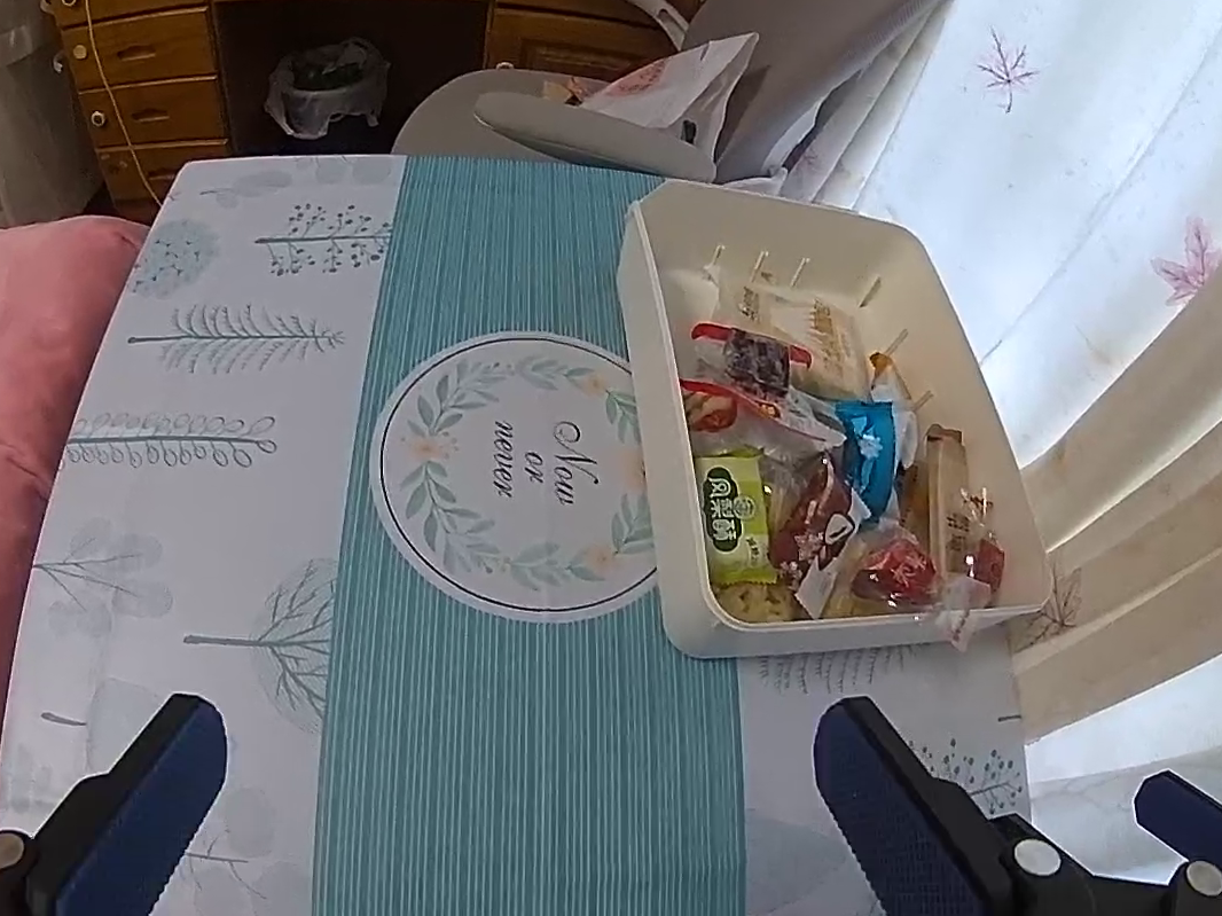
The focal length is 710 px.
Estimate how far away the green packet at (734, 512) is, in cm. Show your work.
Actual size: about 6.9 cm
Opposite edges: (727, 455), (744, 582)
Size in the image = sqrt((744 - 727)^2 + (582 - 455)^2) = 128 px
Distance from the camera = focal length * actual size / size in the image = 710 * 6.9 / 128 = 38.3 cm
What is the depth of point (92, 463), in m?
0.413
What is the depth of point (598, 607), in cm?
40.6
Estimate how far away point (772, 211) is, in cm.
47.4
